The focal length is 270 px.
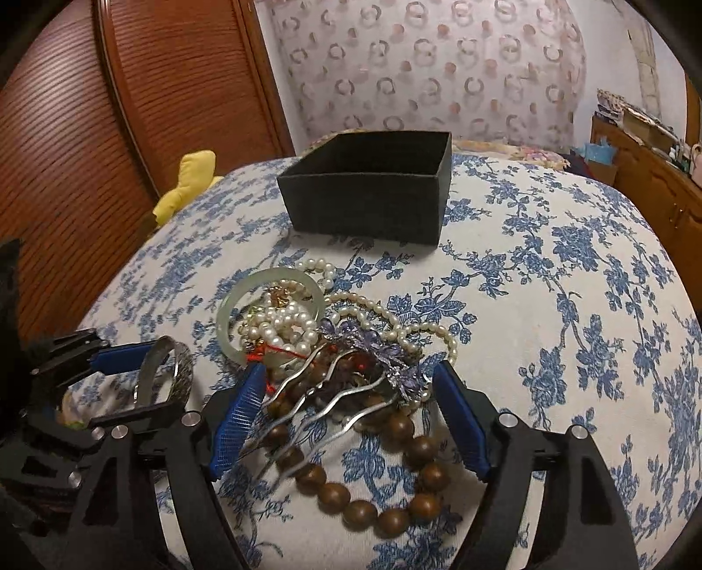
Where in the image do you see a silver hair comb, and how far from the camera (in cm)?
(338, 398), 11.1 cm

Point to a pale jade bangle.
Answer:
(246,303)

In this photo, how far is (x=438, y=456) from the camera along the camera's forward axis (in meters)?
0.101

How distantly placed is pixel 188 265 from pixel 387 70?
204.2 cm

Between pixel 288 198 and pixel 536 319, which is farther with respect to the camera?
pixel 288 198

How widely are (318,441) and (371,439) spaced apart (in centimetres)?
2.6

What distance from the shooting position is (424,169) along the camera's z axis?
25.8 centimetres

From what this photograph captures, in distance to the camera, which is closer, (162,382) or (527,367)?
(527,367)

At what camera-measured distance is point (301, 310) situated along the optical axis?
16.5 centimetres

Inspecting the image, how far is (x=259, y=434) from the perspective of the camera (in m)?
0.122

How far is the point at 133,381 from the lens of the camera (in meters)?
0.156

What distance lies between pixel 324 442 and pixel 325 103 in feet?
7.624

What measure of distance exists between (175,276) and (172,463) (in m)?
0.240

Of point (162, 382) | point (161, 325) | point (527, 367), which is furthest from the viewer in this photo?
point (161, 325)

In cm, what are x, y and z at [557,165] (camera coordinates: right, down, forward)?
(93.4, -58.6, 84.0)

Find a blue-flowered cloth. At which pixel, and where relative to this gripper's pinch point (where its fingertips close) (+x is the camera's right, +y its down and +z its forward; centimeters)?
[570, 307], offset (14.3, -2.9, 0.4)

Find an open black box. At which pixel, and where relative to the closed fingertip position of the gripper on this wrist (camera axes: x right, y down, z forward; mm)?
(372, 193), offset (15, -108, 49)

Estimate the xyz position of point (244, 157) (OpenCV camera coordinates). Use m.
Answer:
(-0.472, -0.621, 1.031)

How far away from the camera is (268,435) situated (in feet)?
0.378

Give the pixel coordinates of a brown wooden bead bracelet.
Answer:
(394, 490)

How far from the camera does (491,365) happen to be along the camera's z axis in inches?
4.91

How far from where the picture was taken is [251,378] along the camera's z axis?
0.098 m

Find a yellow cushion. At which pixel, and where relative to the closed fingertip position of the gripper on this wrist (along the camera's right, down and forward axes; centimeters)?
[188, 184], offset (-40.6, -31.6, 41.9)
